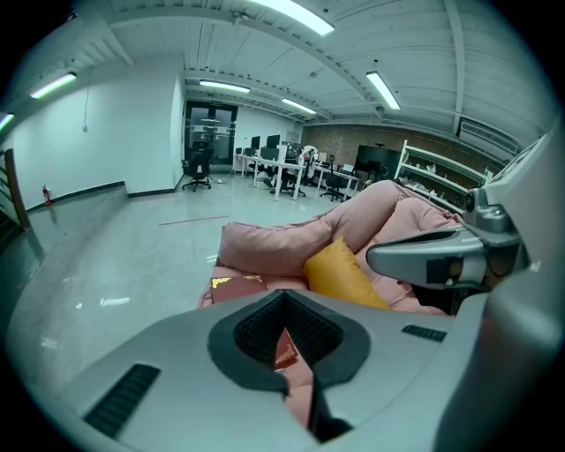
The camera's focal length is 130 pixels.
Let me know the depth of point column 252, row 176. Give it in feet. In this image, the depth of point column 252, row 176 is roughly 15.4ft.
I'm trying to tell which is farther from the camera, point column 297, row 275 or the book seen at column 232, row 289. Between point column 297, row 275 and the book seen at column 232, row 289, the one lying at greater depth is point column 297, row 275.
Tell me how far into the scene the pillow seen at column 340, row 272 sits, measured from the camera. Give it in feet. Seen from the camera, the pillow seen at column 340, row 272 lies at a depth of 1.0ft.
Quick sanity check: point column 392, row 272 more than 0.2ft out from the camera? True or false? True
